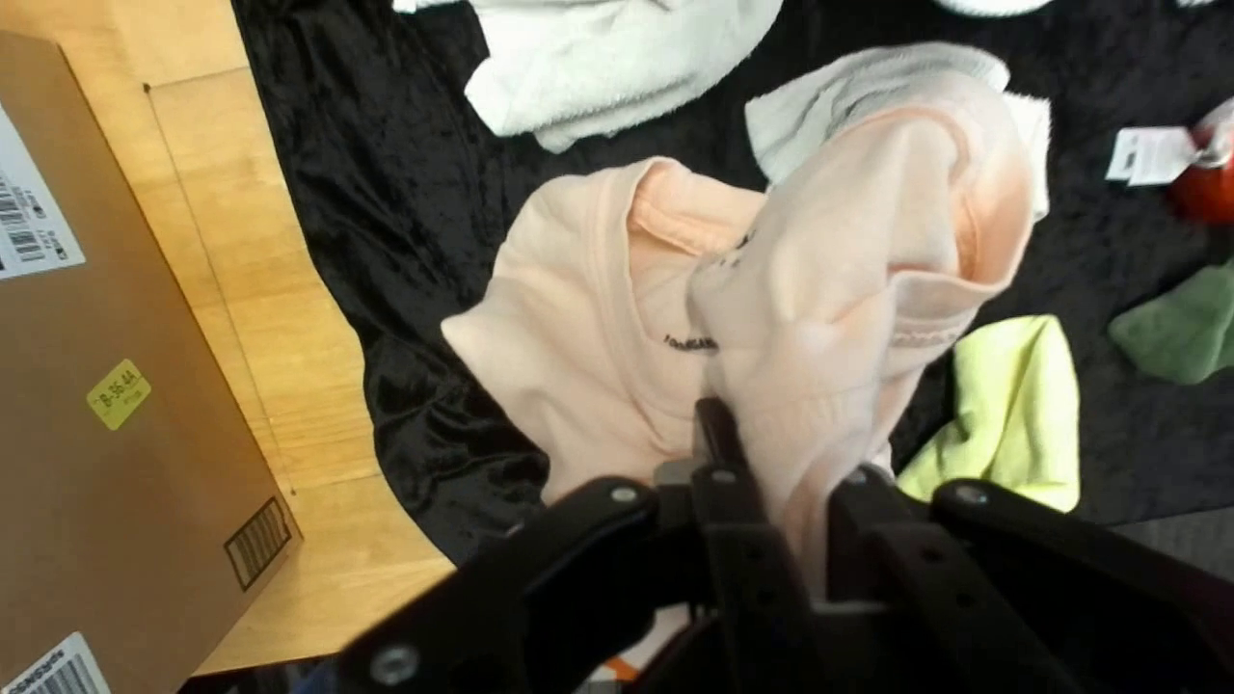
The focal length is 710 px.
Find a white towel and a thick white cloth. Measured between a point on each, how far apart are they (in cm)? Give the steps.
White towel: pixel (798, 114), depth ≈ 47.4 cm
Thick white cloth: pixel (598, 64), depth ≈ 43.1 cm
Difference across the image ≈ 13.4 cm
Depth difference = 47.4 - 43.1 = 4.3 cm
Total distance = sqrt(difference across the image^2 + depth difference^2) = sqrt(13.4^2 + 4.3^2) = 14.1 cm
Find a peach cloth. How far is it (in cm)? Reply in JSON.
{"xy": [687, 287], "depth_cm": 17.1}
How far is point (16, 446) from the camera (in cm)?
34.1
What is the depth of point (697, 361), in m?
0.163
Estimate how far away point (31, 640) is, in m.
0.321
